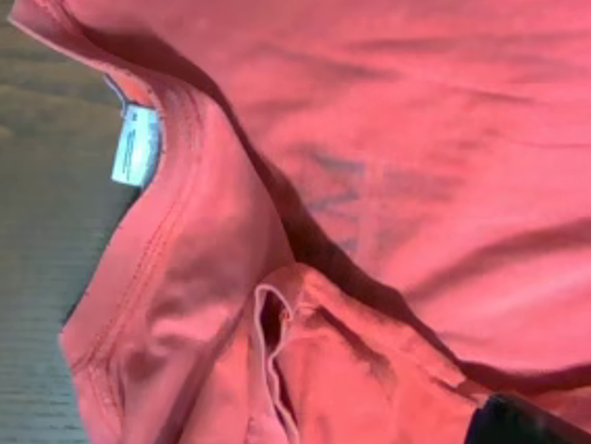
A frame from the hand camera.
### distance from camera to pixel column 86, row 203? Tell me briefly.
It's 27.3 cm away.

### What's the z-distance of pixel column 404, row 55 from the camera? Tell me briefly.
Its depth is about 27.5 cm.

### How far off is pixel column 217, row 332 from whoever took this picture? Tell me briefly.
It's roughly 28.0 cm from the lens.

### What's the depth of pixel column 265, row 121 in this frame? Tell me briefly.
Somewhere near 27.5 cm.

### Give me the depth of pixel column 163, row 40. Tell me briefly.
26.8 cm or so.

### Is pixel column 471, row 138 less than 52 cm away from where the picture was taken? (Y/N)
Y

